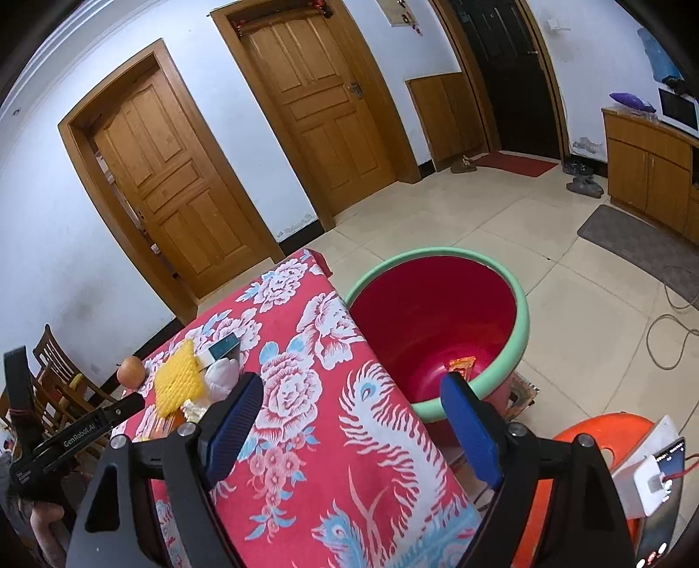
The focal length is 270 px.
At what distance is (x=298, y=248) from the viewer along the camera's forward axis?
1.969 m

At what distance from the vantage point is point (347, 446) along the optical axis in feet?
0.654

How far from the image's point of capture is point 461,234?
1.307 metres

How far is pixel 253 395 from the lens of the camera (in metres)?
0.102

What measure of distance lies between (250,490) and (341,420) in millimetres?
113

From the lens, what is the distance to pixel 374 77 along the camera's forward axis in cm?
152.1

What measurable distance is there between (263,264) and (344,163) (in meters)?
1.070

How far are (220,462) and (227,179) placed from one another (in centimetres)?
187.4

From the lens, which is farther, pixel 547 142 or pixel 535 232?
pixel 547 142

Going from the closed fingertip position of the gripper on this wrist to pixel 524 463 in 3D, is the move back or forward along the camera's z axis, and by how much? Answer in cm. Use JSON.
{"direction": "back", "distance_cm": 7.6}

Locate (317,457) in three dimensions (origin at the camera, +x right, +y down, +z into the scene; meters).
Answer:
(-0.028, 0.131, 0.201)

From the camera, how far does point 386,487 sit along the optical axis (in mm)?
162

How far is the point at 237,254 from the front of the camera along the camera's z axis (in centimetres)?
201.1

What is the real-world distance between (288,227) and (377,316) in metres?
1.649

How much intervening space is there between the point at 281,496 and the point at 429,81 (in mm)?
2611

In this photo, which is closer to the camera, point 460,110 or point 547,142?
point 547,142

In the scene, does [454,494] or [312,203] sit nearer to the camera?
[454,494]

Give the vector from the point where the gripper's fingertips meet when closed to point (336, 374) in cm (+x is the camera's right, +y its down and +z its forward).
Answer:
(-1.6, 3.5, 13.4)

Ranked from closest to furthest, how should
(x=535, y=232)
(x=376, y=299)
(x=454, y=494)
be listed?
(x=454, y=494)
(x=376, y=299)
(x=535, y=232)

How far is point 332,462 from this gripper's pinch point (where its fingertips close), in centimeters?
11.5

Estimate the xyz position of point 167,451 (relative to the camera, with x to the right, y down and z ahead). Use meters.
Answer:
(-0.054, 0.044, 0.056)

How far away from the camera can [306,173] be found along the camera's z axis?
173.5cm

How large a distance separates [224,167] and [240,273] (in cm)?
90.9

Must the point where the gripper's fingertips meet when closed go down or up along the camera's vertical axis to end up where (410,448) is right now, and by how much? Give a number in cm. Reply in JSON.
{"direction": "down", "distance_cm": 7.2}

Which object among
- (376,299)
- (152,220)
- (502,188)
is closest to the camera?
(376,299)

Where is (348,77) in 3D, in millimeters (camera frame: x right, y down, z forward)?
(-19, -1882, 1637)

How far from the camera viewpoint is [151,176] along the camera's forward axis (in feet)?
4.763
